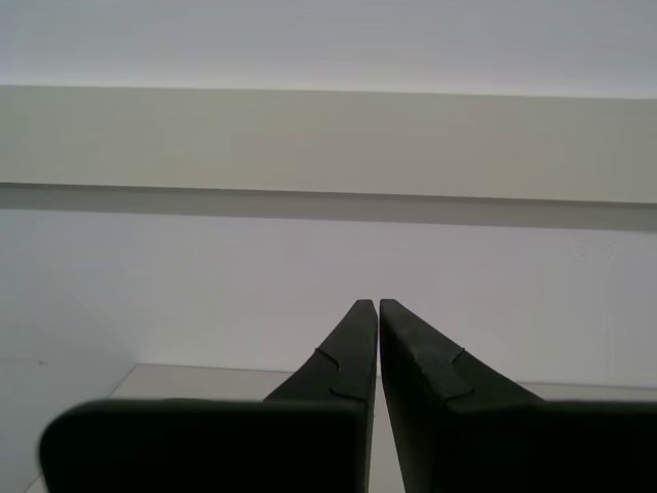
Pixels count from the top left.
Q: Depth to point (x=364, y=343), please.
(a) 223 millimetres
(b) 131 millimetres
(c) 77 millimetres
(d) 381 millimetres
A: (c)
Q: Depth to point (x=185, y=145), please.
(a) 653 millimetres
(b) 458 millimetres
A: (b)
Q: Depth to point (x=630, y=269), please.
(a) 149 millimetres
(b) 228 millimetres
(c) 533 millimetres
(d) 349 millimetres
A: (c)
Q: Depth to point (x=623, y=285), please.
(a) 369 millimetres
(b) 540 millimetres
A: (b)
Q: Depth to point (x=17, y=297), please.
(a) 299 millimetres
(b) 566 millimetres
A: (b)
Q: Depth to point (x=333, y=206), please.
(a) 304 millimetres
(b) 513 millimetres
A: (b)
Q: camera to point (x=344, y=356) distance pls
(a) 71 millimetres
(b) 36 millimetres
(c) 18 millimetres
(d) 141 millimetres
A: (a)
